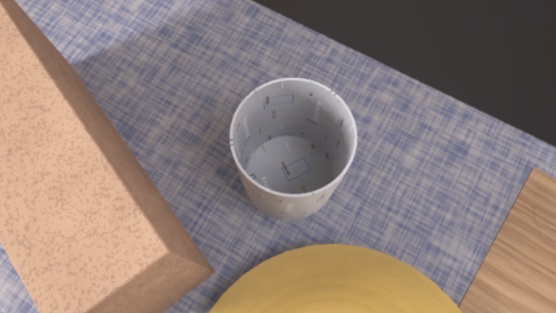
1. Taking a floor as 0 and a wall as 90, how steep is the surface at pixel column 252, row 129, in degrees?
88
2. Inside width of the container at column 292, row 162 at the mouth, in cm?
8.1
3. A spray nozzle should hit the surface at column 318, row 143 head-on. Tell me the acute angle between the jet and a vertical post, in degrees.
86
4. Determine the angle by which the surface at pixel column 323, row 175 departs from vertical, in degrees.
90
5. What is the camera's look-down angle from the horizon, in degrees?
72
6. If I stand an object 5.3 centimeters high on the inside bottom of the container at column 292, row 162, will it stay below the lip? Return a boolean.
true
